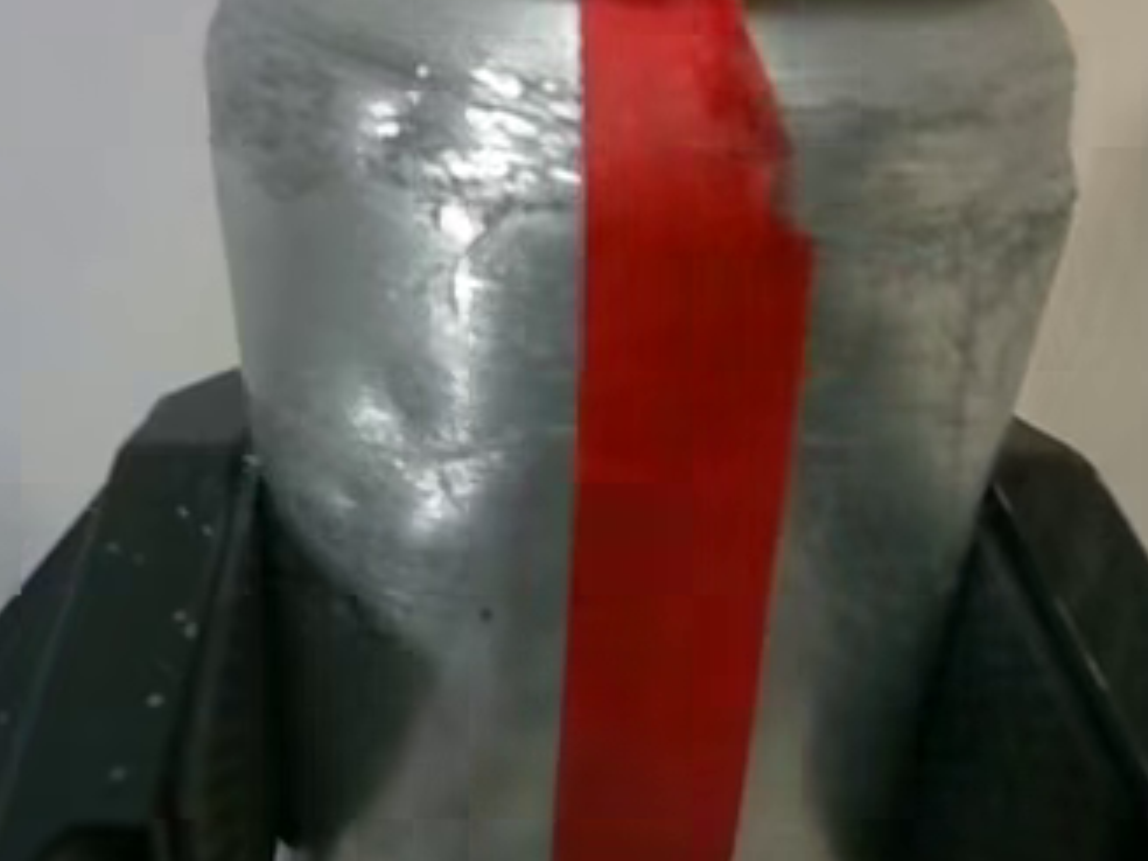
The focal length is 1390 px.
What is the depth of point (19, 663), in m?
0.07
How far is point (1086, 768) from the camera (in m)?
0.06
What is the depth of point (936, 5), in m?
0.06
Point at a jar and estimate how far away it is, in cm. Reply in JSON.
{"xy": [649, 425], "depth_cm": 6.0}
